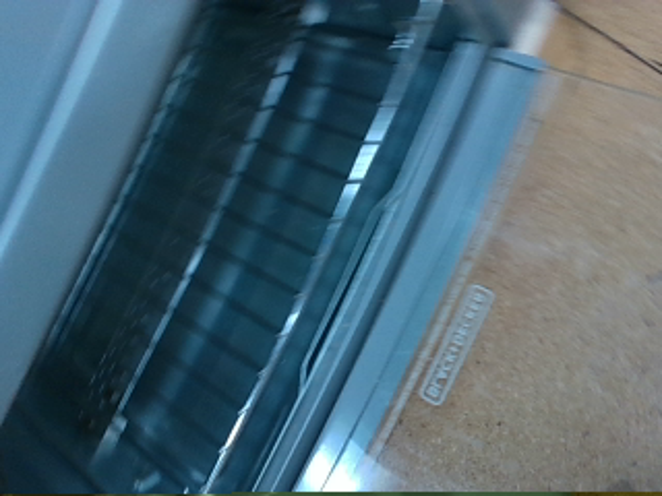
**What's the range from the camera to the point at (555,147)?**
36.5 cm

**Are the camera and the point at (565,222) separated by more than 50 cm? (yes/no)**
no

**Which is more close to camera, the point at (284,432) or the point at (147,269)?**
the point at (284,432)

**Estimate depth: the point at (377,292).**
30.7 cm

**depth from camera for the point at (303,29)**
35.7 cm

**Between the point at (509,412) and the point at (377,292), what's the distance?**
10.5 cm

